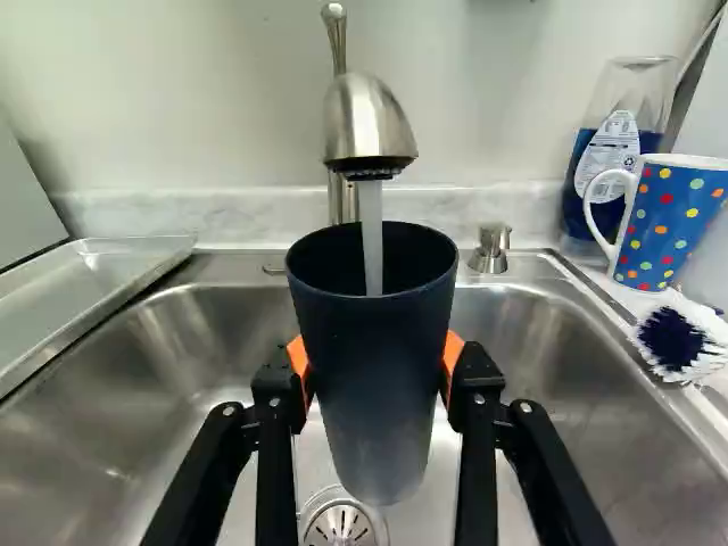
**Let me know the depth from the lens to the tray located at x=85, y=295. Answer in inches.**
13.7

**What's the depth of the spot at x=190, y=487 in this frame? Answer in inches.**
3.5

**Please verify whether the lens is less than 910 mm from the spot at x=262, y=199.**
Yes.

